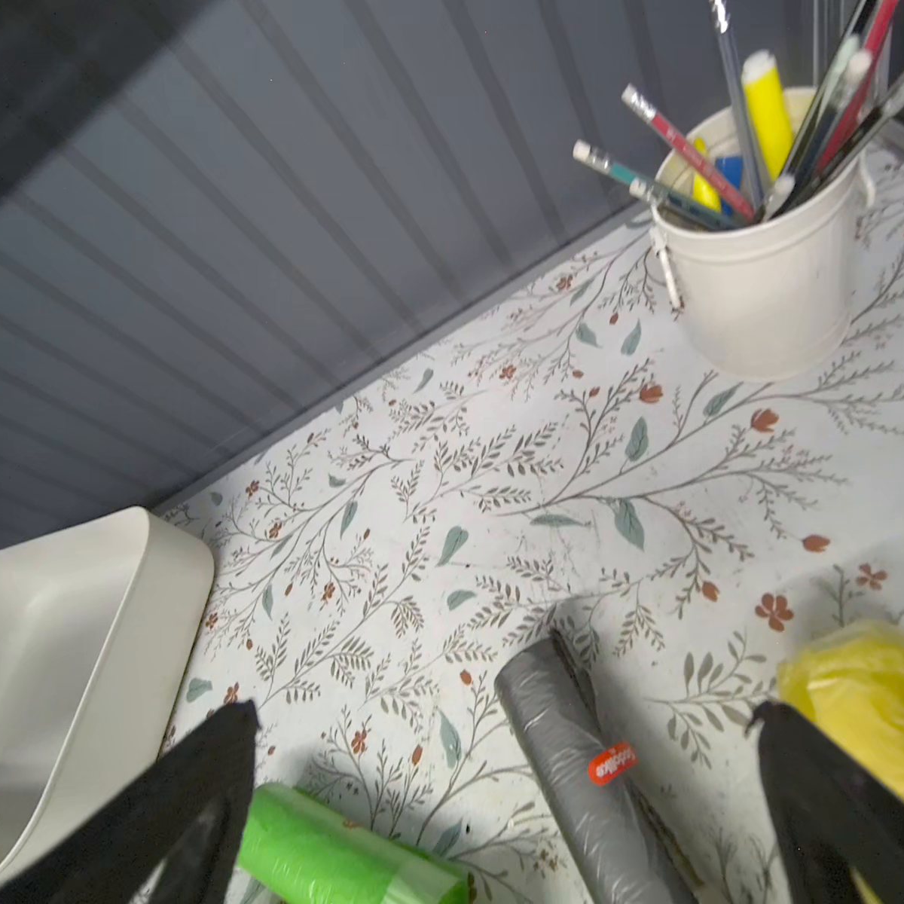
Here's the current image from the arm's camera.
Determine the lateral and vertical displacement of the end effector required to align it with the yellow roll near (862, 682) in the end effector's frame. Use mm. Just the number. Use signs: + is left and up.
-131, -72
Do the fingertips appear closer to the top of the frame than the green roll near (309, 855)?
yes
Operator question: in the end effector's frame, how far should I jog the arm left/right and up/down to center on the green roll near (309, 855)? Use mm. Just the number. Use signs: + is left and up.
107, -215
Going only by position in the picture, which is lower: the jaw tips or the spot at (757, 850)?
the spot at (757, 850)
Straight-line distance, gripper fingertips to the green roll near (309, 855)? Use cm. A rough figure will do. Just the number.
25
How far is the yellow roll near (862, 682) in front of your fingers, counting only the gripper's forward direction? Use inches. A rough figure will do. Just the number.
3
